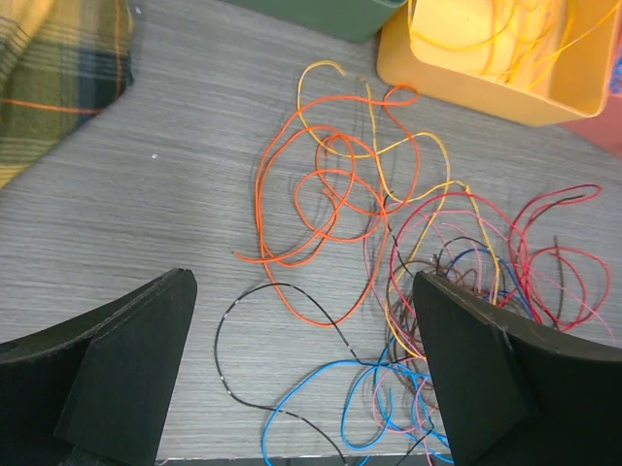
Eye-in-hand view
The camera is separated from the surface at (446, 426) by 12.0 cm.
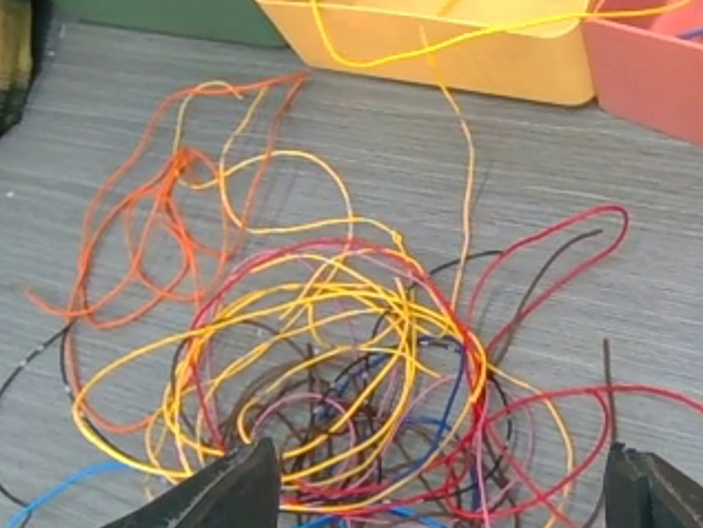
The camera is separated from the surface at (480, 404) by 37.5 cm.
